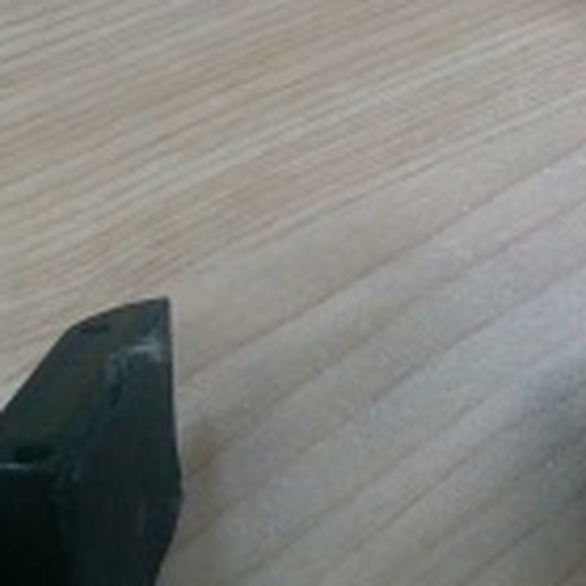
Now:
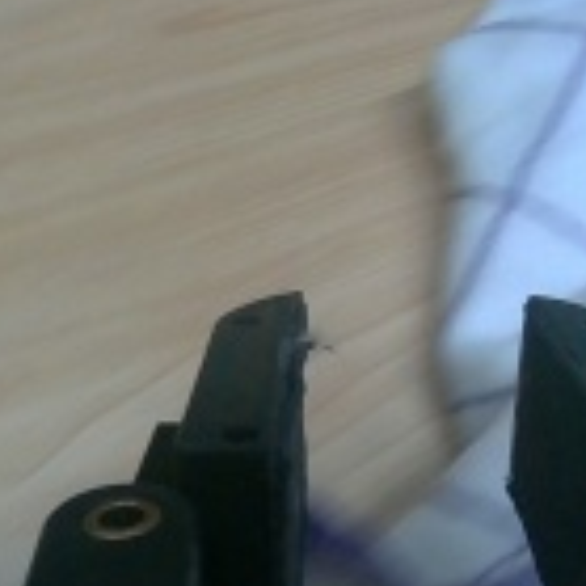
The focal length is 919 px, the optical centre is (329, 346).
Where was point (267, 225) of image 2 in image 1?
[134, 164]
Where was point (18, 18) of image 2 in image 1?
out of view
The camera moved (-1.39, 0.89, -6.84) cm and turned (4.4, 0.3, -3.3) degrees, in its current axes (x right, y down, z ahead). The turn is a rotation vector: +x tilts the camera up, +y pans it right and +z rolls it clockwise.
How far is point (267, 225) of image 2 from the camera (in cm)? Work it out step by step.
Match in image 1: (134, 164)
Lens distortion: small
Corrected for the turn = (134, 164) rotated by (-4.4, -0.3, 3.3) degrees = (140, 225)
Shift in x = 140 − 267 = -127 px
Pixels from centre = 140 − 329 = -189 px
Depth = (focal length × move right − pixels from centre × move ahead) / shift = (919 × (-1.39) − (-189) × (-6.84)) / (-127) = (-1277.41 − 1292.76) / (-127) = -2570.17 / (-127) = 20.2 cm
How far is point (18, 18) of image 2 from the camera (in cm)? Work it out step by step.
Match in image 1: out of view, so can't triangulate
Depth by eye ≈ 23.6 cm
